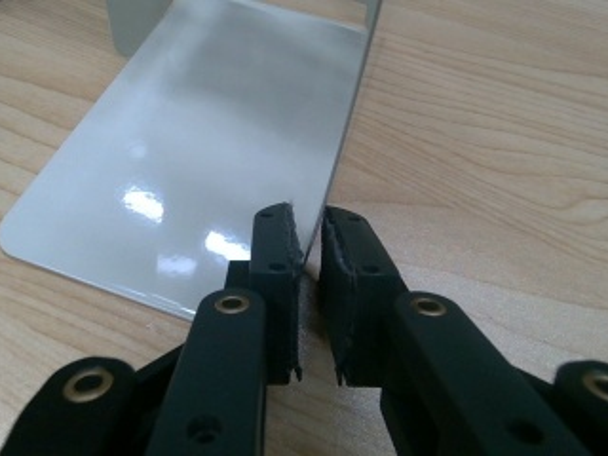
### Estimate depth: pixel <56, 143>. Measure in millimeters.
130 mm.

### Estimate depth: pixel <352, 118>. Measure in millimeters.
147 mm.

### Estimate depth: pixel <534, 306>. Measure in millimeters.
117 mm.

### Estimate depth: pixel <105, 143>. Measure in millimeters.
131 mm.

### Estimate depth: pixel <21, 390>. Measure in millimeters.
92 mm.

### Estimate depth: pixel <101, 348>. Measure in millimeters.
99 mm.

